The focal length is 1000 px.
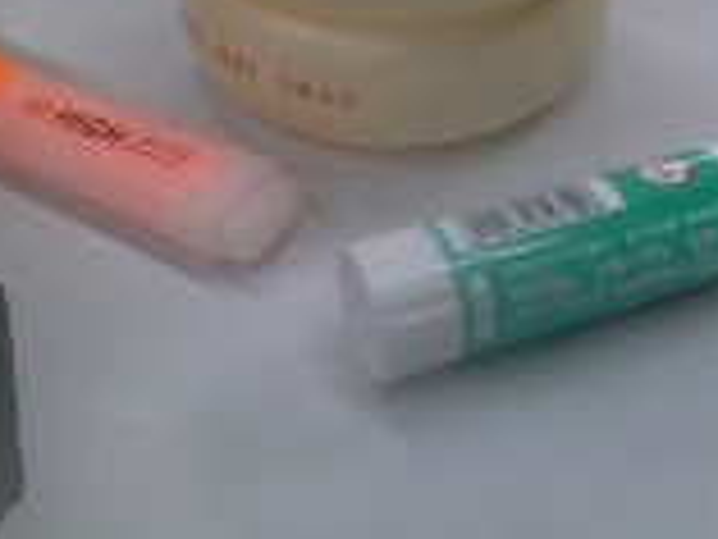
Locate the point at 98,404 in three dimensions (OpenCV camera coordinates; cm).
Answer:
(-4.6, 2.4, 17.6)

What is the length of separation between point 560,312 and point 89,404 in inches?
3.32

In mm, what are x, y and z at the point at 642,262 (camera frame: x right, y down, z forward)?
(49, -1, 173)

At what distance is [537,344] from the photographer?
0.182 meters

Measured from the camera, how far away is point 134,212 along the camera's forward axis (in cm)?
20.0

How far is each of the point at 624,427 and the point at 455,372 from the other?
0.031 metres

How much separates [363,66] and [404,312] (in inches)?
2.44

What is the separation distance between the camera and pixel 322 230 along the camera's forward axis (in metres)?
0.206

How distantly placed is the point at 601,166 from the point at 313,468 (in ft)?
0.321

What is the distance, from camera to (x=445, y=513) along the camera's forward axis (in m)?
0.158

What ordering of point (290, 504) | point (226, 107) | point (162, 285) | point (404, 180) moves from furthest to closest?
point (226, 107) > point (404, 180) > point (162, 285) > point (290, 504)

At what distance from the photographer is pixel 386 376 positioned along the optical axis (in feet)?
0.556

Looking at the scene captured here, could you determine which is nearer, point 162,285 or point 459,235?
point 459,235

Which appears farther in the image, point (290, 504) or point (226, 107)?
point (226, 107)

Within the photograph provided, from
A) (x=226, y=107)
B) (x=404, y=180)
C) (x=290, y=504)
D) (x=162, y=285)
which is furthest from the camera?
(x=226, y=107)

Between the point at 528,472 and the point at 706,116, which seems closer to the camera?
the point at 528,472

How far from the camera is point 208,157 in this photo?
0.657 feet

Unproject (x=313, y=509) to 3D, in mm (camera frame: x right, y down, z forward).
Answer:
(-7, 39, 160)

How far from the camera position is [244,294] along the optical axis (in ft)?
0.634

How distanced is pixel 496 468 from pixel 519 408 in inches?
0.51

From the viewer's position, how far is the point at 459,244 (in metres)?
0.167

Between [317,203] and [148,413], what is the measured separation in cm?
6.2

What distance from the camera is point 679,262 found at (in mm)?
175
